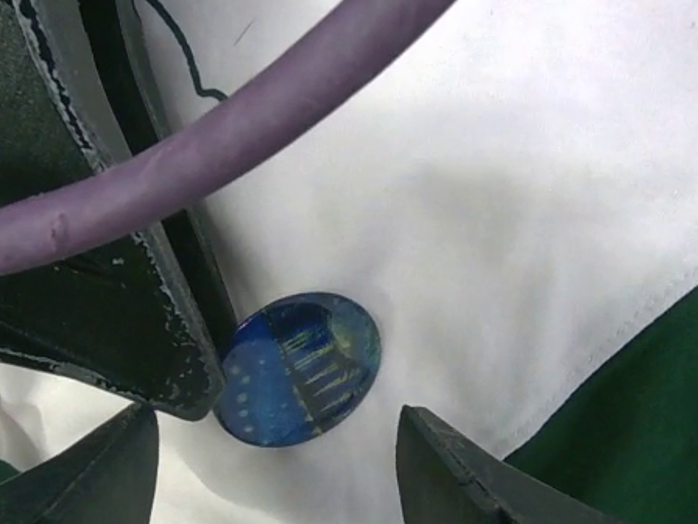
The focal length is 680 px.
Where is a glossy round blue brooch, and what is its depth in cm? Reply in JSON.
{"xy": [301, 364], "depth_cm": 16.2}
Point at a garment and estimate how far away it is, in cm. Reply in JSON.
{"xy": [664, 317], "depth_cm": 15.3}
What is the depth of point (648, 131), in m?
0.147
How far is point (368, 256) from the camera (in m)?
0.165
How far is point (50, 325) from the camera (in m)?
0.126
